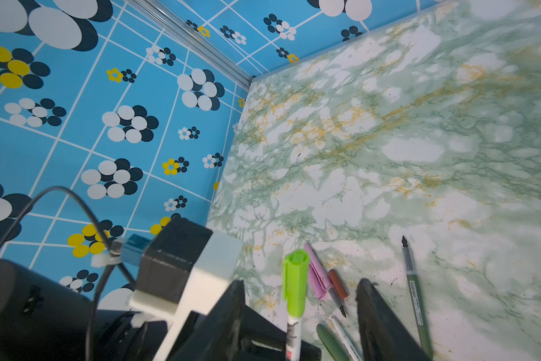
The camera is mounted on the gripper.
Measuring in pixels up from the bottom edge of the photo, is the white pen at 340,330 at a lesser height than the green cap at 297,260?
yes

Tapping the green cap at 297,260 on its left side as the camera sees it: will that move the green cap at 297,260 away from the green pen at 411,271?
no

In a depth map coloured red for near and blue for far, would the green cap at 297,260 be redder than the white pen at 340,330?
yes

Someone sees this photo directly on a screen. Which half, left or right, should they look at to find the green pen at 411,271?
right

